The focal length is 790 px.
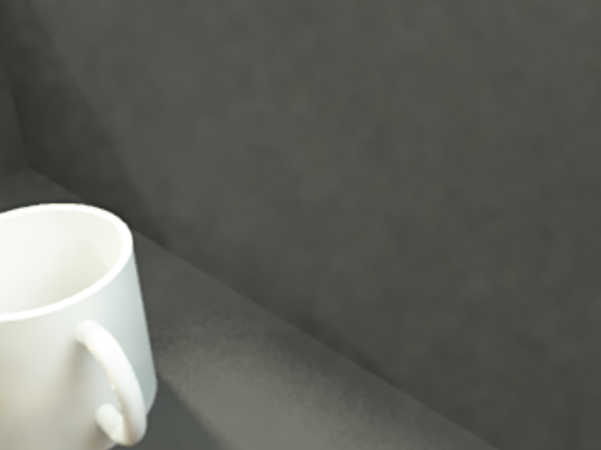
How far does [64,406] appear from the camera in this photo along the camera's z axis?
0.35 meters

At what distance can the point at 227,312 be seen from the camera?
45.8 centimetres

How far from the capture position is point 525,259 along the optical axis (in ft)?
1.00

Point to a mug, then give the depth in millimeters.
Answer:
[45,354], 334 millimeters

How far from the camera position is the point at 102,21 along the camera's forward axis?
1.491 ft

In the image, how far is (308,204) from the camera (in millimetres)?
389

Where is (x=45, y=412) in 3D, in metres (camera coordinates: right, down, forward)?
(-0.111, 0.082, 0.350)

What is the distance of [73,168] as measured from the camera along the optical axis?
0.56 metres

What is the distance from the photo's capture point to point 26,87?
22.19 inches

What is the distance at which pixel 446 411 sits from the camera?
380 mm
